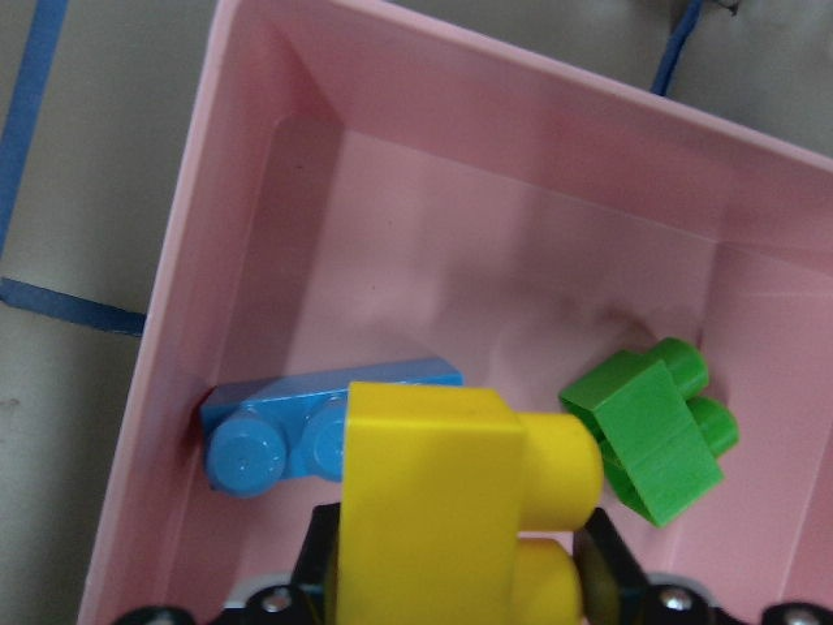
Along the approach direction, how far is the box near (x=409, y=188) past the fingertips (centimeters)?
I'd say 10.8 centimeters.
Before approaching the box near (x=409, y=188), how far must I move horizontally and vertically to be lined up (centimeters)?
Approximately 1.8 centimeters to the left and 10.0 centimeters up.
